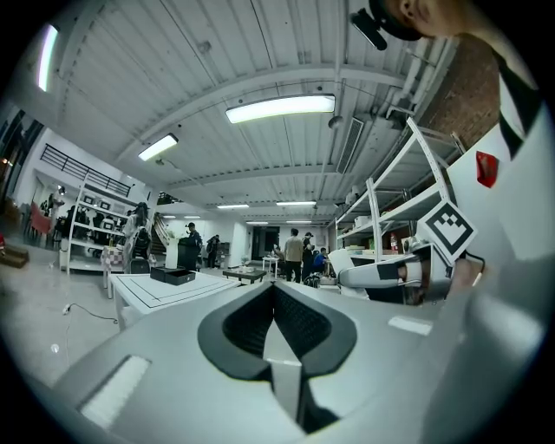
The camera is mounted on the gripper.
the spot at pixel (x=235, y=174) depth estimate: 3.1 m
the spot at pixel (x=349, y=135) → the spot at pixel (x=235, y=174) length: 2.6 m
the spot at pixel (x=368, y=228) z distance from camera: 1.7 m
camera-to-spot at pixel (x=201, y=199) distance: 4.9 m
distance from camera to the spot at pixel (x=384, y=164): 1.8 m
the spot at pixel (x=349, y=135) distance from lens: 1.6 m
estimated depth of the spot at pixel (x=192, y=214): 5.1 m
